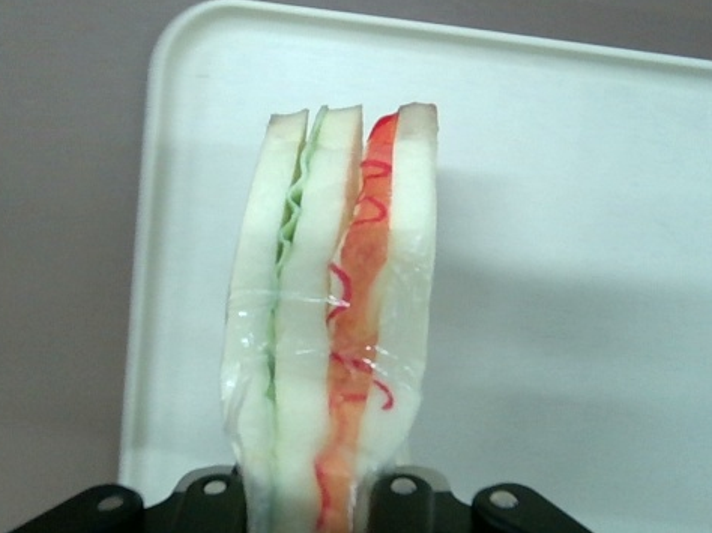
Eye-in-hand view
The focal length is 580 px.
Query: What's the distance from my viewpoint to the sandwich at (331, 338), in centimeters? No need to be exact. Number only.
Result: 13
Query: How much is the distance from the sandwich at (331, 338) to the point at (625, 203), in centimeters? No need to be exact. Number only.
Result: 17
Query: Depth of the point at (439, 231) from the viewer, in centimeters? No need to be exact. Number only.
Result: 26
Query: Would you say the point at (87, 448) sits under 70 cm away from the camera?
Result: Yes
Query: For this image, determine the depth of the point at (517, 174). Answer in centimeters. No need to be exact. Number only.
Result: 25
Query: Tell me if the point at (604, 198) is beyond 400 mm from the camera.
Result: No
